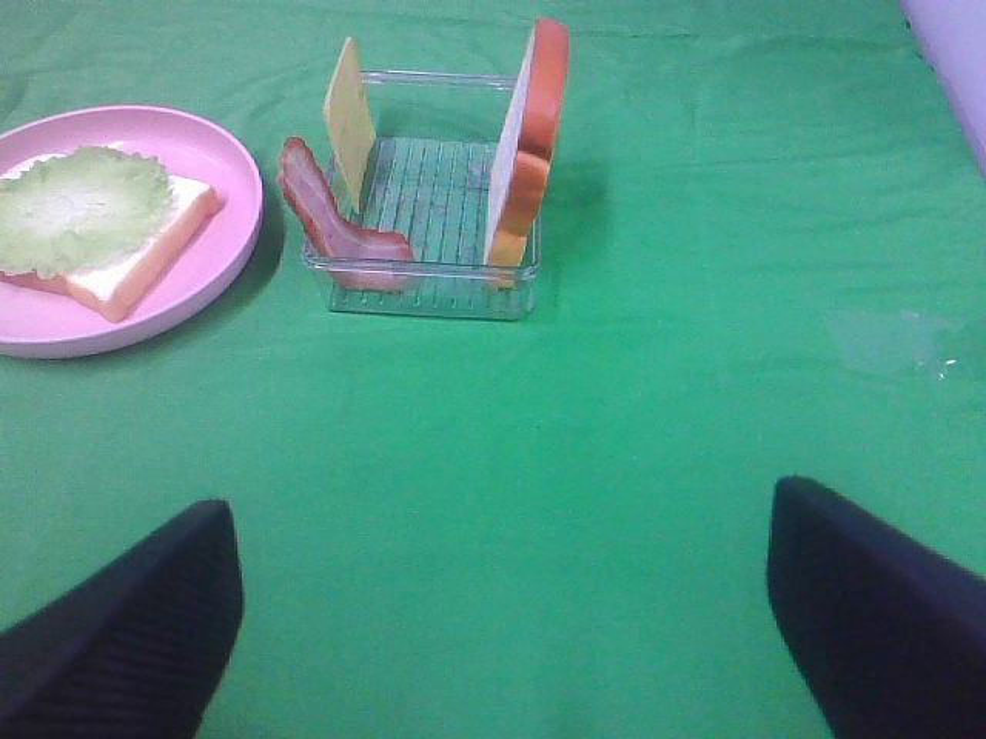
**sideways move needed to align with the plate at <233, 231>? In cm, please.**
Close to 15.6 cm left.

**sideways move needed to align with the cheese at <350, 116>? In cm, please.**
Close to 8.6 cm left.

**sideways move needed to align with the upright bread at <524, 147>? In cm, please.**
Close to 2.1 cm right.

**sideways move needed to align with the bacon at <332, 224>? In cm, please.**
Close to 8.7 cm left.

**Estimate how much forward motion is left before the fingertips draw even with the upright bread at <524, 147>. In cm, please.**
Approximately 28.5 cm.

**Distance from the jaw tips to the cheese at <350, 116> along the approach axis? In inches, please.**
17.1 in or so.

